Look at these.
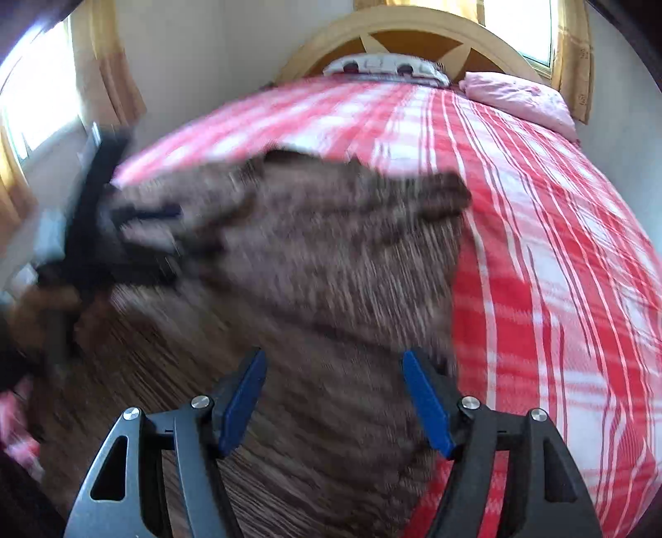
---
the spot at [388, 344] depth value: 12.7 centimeters.
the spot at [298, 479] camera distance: 8.9 centimeters.
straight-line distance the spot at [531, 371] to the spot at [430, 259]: 10.2 centimeters.
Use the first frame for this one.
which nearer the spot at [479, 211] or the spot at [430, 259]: The spot at [430, 259].
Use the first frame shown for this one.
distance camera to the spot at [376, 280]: 15.9 centimeters.
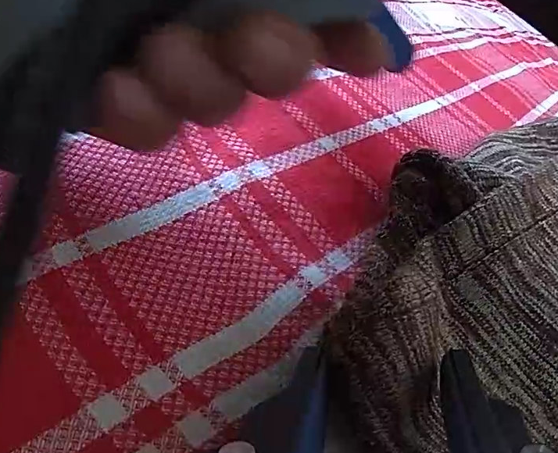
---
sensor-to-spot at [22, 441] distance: 8.4 centimeters.
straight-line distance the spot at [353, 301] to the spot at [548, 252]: 8.4 centimeters.
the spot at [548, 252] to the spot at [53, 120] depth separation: 7.9 centimeters.
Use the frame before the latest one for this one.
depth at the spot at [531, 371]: 11.1 centimeters.
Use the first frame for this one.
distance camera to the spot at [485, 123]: 47.9 centimeters.
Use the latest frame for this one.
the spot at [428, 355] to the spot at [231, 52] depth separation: 3.3 centimeters.
